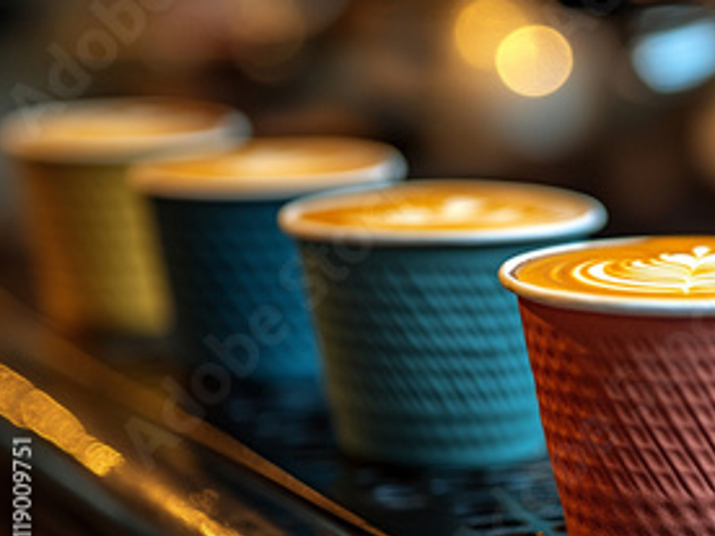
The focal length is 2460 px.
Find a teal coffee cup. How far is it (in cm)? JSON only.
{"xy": [428, 314], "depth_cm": 67.7}
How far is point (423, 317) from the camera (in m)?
0.68
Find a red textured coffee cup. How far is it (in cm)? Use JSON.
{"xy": [692, 389], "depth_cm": 57.9}
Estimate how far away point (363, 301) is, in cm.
68.0
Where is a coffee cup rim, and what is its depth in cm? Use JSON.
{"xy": [674, 301], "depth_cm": 57.2}
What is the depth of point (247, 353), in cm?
79.9
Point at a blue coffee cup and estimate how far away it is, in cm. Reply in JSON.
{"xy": [247, 249], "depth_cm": 78.1}
